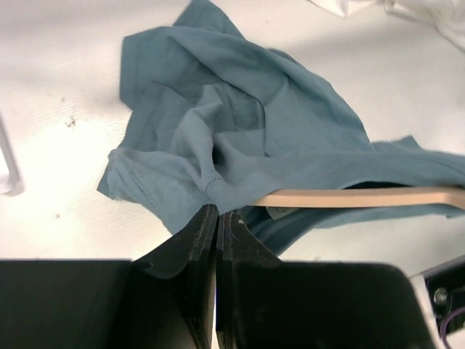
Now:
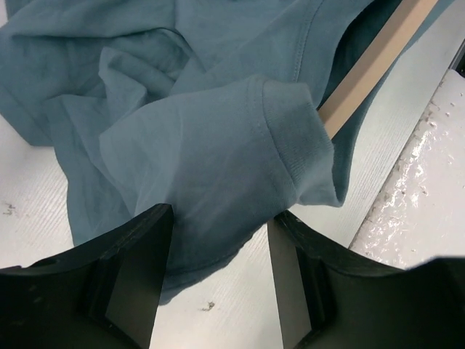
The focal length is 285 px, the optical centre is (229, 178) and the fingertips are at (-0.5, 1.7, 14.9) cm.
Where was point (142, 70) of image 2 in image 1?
[225, 111]
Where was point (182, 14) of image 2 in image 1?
[274, 102]
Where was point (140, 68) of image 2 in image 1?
[225, 110]
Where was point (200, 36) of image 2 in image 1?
[276, 122]
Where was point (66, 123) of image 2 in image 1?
[153, 104]
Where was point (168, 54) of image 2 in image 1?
[246, 116]
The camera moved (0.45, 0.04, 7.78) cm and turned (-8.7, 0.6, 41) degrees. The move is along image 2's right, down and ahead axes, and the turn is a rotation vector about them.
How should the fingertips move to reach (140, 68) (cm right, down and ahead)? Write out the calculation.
In image 1: (225, 110)
Lens distortion: small
Without the rotation = (225, 110) rotated by (8.7, -0.6, -41) degrees = (161, 87)
Parallax in x = 161 − 140 = 21 px
Pixels from centre = 161 − 229 = -68 px
Depth = (focal length × move right − pixels from centre × move ahead) / parallax = (285 × 0.45 − (-68) × 7.78) / 21 = (128.25 − (-529.04)) / 21 = 657.29 / 21 = 31.3 cm
Right of the camera ≈ -9.9 cm
Down from the camera ≈ -12.2 cm
Offset = (right, down, depth) − fingertips = (-9.9, -12.2, 31.3) − (-0.5, 1.7, 14.9) = (-9.4, -13.9, 16.4) cm
Would closing now pinch that exact spot? no
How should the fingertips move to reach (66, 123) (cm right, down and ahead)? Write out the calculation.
In image 1: (153, 104)
Lens distortion: small
Without the rotation = (153, 104) rotated by (8.7, -0.6, -41) degrees = (101, 132)
Parallax in x = 101 − 66 = 35 px
Pixels from centre = 101 − 229 = -128 px
Depth = (focal length × move right − pixels from centre × move ahead) / parallax = (285 × 0.45 − (-128) × 7.78) / 35 = (128.25 − (-995.84)) / 35 = 1124.09 / 35 = 32.1 cm
Right of the camera ≈ -18.7 cm
Down from the camera ≈ -6.3 cm
Offset = (right, down, depth) − fingertips = (-18.7, -6.3, 32.1) − (-0.5, 1.7, 14.9) = (-18.2, -8.0, 17.2) cm
Would closing now pinch that exact spot? no
